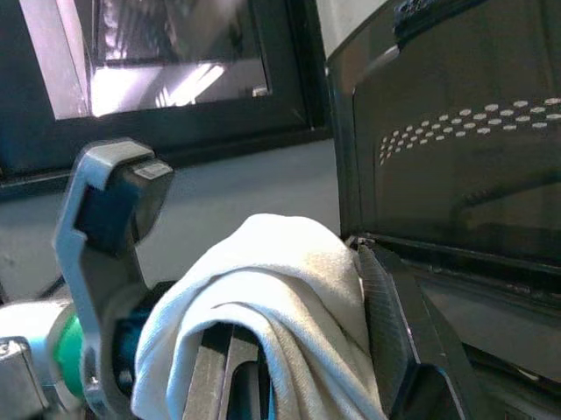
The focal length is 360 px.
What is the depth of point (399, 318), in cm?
7.1
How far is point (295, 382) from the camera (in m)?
0.072
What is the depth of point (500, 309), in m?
0.341
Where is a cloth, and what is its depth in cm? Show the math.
Pixel: (281, 279)
Edge pixels: (149, 317), (364, 317)
Apparent span = 364 − 149 = 215 px
Actual span ≈ 5.5 cm
Distance = focal length × actual span ÷ apparent span = 360 × 5.5 ÷ 215 = 9.2 cm
